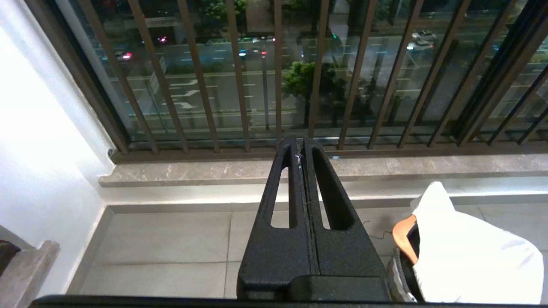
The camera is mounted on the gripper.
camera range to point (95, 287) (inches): 42.5
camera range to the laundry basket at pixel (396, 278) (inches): 33.4
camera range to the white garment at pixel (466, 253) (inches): 32.6
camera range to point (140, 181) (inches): 43.1
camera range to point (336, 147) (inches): 44.7
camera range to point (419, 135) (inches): 45.2
